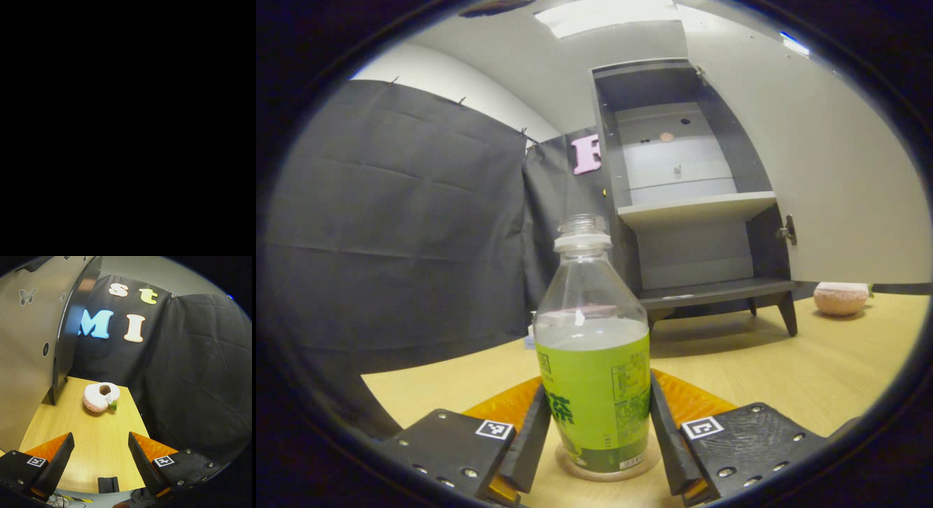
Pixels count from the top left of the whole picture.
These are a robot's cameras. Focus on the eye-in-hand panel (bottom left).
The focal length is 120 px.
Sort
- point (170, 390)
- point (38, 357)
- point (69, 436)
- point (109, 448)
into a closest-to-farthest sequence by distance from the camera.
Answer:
1. point (69, 436)
2. point (38, 357)
3. point (109, 448)
4. point (170, 390)

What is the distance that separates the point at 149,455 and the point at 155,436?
806 millimetres

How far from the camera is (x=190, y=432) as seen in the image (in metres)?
0.556

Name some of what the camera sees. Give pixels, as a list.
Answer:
- open cabinet door [6,371]

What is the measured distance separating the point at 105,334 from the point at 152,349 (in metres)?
0.420

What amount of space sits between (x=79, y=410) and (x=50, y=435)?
188mm

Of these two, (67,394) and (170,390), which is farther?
(170,390)

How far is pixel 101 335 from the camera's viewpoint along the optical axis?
2.561 feet

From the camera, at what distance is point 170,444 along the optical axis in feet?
2.084

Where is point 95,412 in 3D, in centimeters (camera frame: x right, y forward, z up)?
(-13.2, 46.8, -15.4)

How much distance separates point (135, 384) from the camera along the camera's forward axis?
1.013 m

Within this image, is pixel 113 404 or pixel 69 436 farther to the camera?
pixel 113 404

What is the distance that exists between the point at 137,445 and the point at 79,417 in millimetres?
373

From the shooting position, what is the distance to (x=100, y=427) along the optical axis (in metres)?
0.398

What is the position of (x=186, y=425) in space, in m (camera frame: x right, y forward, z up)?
(0.405, 0.594, -0.301)

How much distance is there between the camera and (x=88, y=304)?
0.678 metres

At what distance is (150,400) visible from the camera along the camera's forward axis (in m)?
0.892

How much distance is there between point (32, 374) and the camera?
0.610ft
